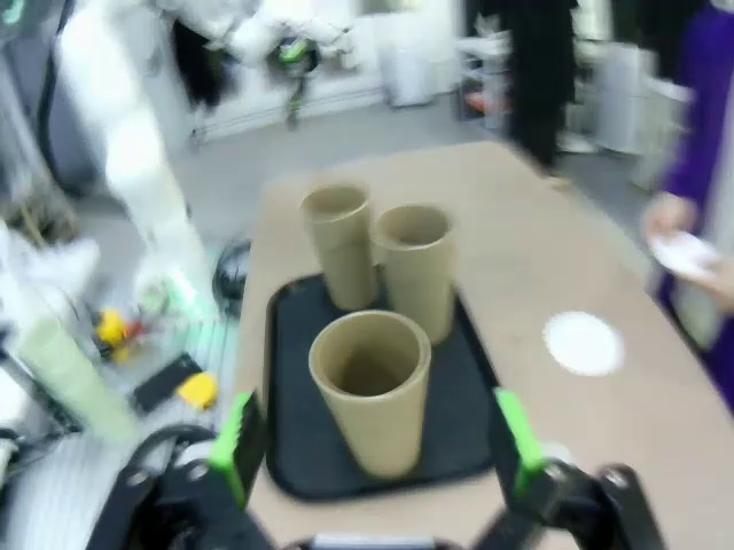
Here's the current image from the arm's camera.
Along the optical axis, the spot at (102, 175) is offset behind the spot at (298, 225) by 291.0 cm.
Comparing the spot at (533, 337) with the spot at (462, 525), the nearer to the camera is the spot at (462, 525).
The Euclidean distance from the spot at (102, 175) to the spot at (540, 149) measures 413.4 cm.
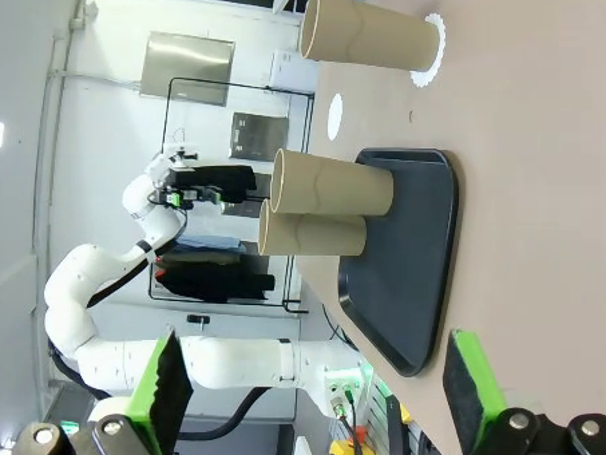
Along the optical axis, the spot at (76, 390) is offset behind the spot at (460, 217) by 372.3 cm.
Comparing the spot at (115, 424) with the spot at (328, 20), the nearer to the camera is the spot at (115, 424).
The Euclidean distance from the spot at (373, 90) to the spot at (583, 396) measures 59.0 cm.
